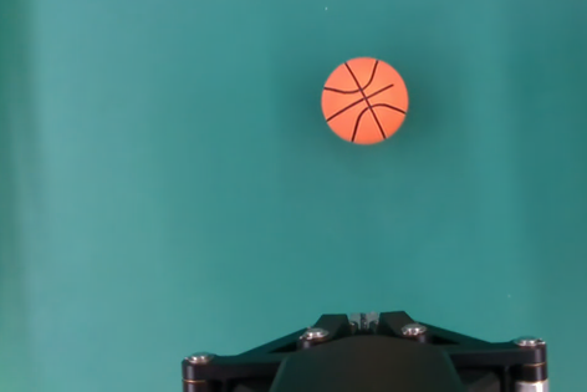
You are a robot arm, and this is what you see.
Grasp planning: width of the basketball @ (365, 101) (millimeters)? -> 60 mm
